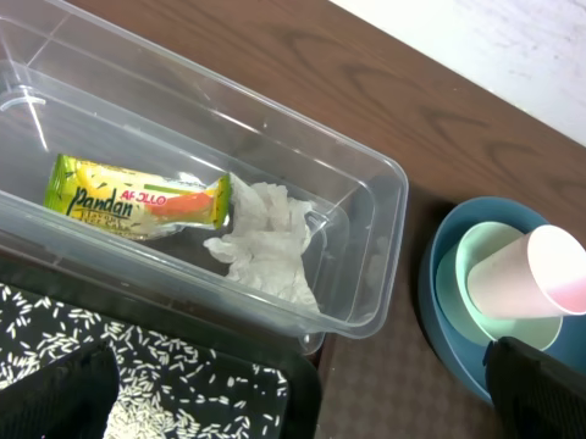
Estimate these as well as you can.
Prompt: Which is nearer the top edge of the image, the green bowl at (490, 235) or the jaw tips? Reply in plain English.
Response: The green bowl at (490, 235) is closer to the top edge than the jaw tips.

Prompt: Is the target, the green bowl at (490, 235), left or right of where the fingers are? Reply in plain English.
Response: Right, as far as I can tell.

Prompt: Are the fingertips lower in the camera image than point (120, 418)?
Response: No.

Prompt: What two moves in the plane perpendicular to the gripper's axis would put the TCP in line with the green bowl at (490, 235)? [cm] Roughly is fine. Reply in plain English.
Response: The gripper should go 18 centimetres to the right and 10 centimetres down.

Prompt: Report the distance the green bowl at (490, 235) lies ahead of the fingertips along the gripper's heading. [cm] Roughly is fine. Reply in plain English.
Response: About 26 centimetres.

